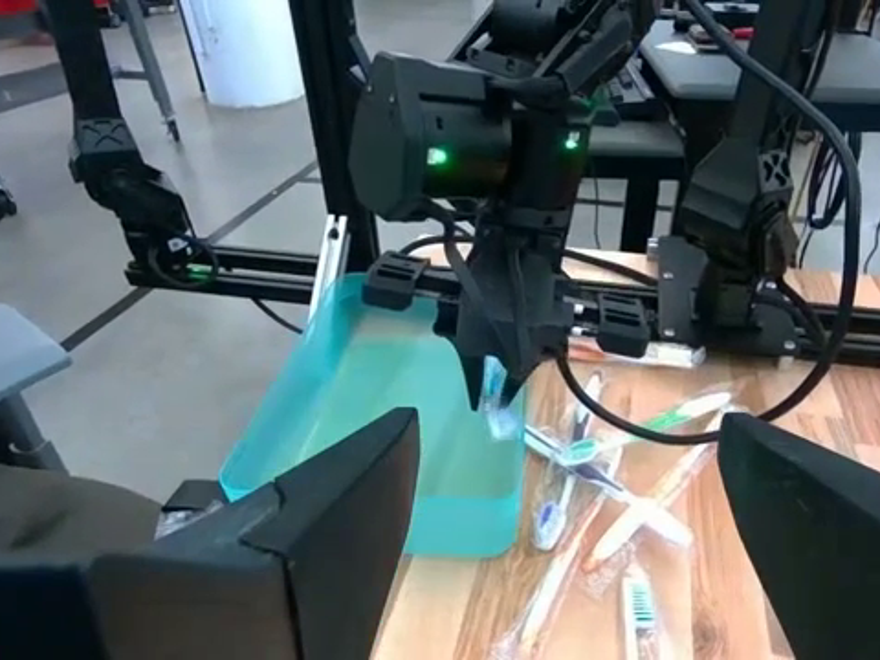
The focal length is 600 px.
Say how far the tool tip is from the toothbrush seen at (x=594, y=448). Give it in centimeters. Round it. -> 36 cm.
